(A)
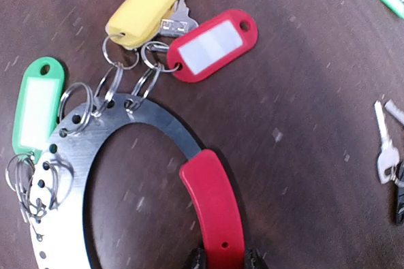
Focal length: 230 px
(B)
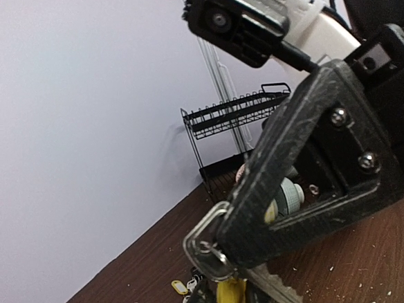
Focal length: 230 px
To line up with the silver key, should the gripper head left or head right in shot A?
right
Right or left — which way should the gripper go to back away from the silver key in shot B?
left
